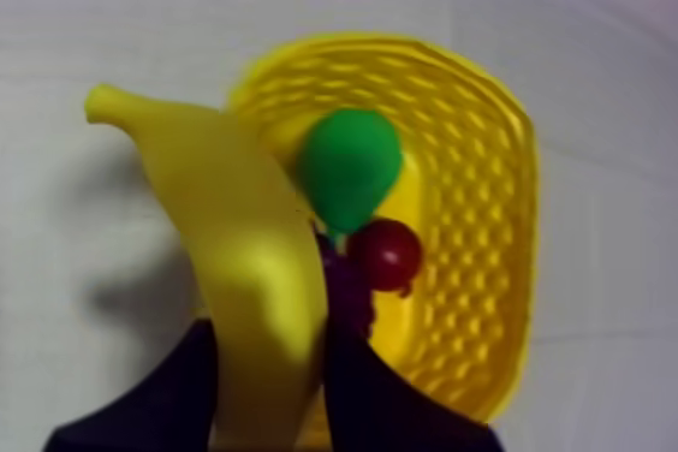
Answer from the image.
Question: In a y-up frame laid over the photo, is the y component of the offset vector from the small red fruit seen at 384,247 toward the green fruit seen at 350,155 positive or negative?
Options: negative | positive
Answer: positive

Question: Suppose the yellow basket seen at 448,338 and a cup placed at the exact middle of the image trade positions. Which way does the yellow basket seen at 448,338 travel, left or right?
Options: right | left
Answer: left

